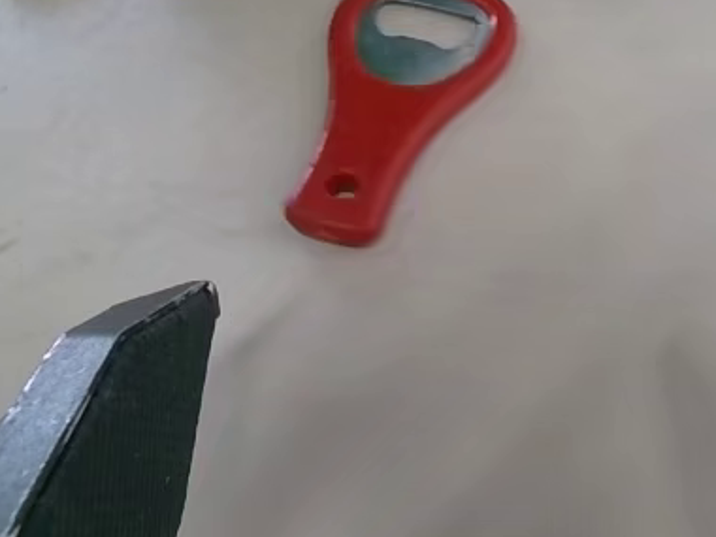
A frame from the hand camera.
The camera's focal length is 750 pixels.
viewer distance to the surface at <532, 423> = 4.7 in.
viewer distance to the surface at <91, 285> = 5.7 in.
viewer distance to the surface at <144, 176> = 6.3 in.
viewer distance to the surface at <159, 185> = 6.2 in.
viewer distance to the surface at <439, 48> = 6.7 in.
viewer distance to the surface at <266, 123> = 6.6 in.
